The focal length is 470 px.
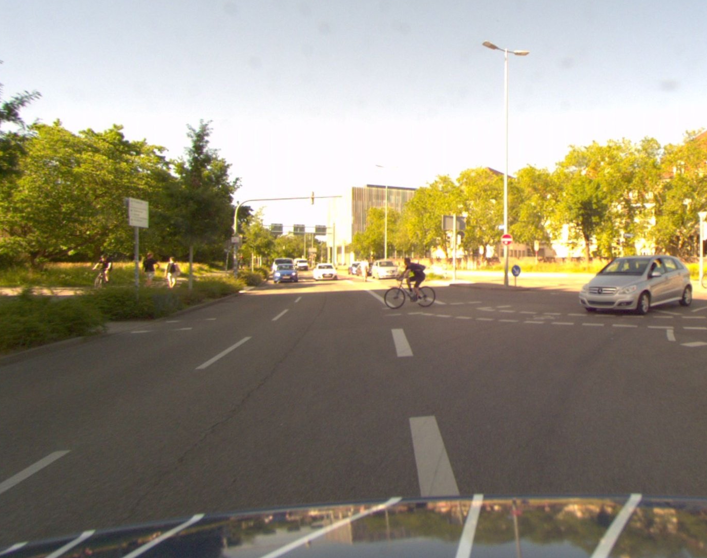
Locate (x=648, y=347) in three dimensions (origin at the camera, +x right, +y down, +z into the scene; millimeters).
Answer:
(5304, 1279, 7447)

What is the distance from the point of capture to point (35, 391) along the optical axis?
7.70m

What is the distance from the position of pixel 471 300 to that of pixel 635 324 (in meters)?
8.09

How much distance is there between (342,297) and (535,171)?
2030 inches

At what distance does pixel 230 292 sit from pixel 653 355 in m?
19.6

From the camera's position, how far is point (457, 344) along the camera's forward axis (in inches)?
352

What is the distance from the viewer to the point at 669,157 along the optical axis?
53.5 metres

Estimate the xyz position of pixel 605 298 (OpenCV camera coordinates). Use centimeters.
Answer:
(693, 56, 1162)

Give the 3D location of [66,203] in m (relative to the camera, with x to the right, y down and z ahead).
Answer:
(-12.36, -3.49, 25.40)

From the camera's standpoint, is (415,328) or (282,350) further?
(415,328)

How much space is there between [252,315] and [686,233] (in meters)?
68.5

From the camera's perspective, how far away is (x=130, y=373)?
854cm

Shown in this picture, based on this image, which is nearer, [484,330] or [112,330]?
[484,330]

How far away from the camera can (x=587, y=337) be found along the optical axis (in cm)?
869

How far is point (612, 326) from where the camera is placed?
1001 centimetres

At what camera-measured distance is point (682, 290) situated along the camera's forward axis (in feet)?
38.7

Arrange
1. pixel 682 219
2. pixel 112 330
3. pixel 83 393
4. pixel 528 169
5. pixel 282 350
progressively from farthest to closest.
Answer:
1. pixel 528 169
2. pixel 682 219
3. pixel 112 330
4. pixel 282 350
5. pixel 83 393

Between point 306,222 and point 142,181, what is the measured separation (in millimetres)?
51013

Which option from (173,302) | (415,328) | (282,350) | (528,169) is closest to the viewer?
(282,350)

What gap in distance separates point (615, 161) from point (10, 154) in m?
61.9

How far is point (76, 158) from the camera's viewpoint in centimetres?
2707

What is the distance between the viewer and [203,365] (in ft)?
28.7

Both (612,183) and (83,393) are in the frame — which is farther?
(612,183)
